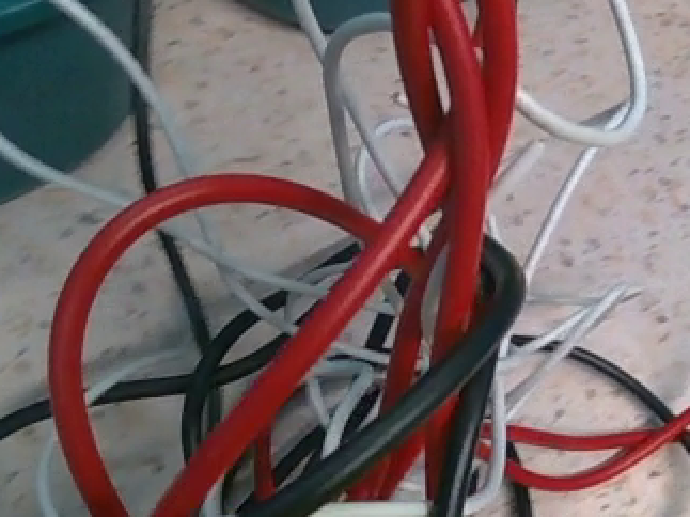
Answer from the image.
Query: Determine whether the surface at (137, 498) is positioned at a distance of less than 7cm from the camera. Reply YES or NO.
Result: NO
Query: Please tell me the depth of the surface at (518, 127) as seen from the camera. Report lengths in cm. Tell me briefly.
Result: The depth is 22.6cm.
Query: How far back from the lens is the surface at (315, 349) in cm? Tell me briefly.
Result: Looks like 7.6cm.
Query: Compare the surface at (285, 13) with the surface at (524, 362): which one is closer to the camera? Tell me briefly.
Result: That's the surface at (524, 362).
